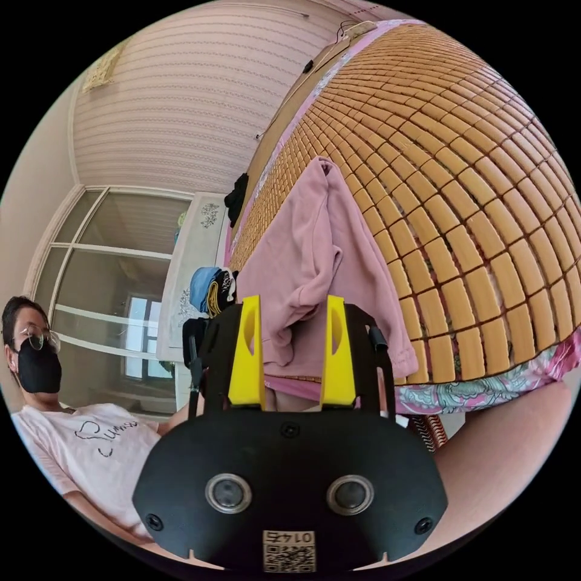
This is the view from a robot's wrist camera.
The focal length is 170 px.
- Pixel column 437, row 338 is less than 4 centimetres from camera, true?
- No
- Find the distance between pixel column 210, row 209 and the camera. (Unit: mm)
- 1601 millimetres
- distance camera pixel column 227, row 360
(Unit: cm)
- 7.3 centimetres
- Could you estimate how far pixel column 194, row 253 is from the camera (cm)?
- 141.2 centimetres
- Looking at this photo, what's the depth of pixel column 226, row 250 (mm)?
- 1516 millimetres
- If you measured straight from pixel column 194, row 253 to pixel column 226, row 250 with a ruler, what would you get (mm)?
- 309 millimetres
